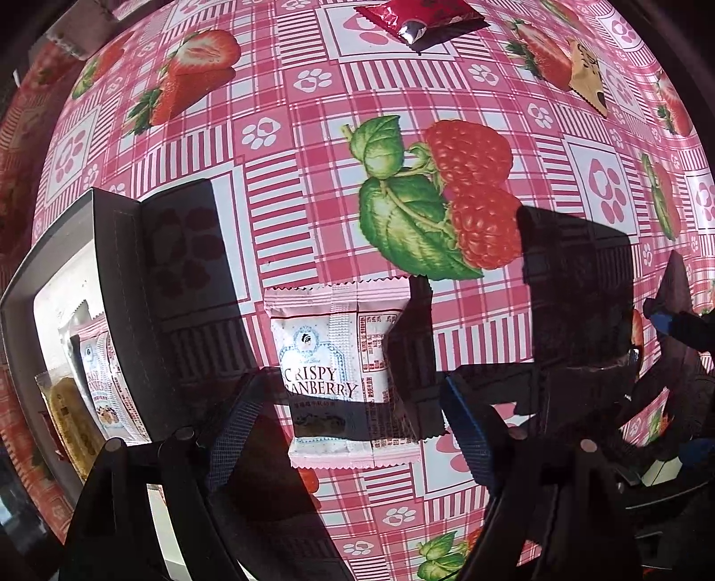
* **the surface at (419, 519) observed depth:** 4.9 in.
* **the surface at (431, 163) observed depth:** 4.3 in.
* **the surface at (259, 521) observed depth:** 4.9 in.
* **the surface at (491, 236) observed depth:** 4.4 in.
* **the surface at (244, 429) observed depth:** 3.6 in.
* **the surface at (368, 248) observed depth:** 4.4 in.
